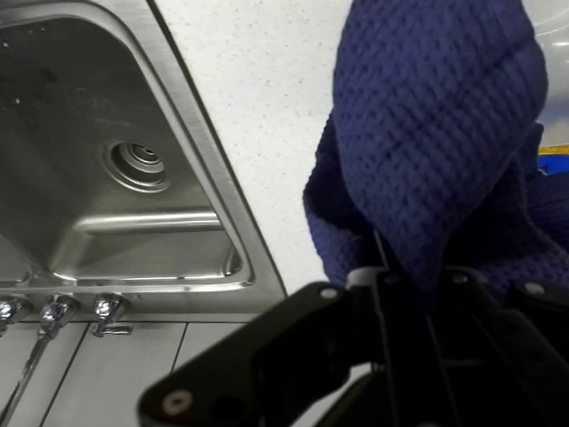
Question: Say which is more distant from the camera: point <375, 164> or the double steel sink at <187, 115>.
Answer: That would be the double steel sink at <187, 115>.

Question: I need the actual distance from point <136, 163> to point <375, 164>, not the on-screen one.
Answer: Roughly 70.1cm.

Question: Based on this photo, what's the distance between point <9, 196> and the double steel sink at <187, 115>?
Answer: It comes to 42.5cm.

Question: Point <136, 163> or point <485, 127>: which one is nearer the camera?
Answer: Point <485, 127> sits closer.

